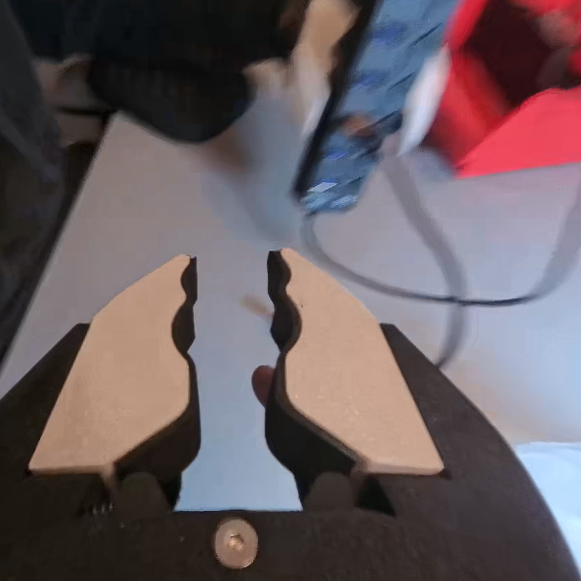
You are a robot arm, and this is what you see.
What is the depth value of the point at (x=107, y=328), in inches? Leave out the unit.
3.4
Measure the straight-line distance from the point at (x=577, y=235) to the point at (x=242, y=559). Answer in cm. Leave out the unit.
43.4
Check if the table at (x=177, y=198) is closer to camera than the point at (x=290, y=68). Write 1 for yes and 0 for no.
0
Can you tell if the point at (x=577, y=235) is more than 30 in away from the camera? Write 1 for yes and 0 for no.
0
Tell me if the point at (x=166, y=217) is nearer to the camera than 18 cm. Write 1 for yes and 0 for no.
0
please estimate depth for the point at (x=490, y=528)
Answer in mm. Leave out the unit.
61
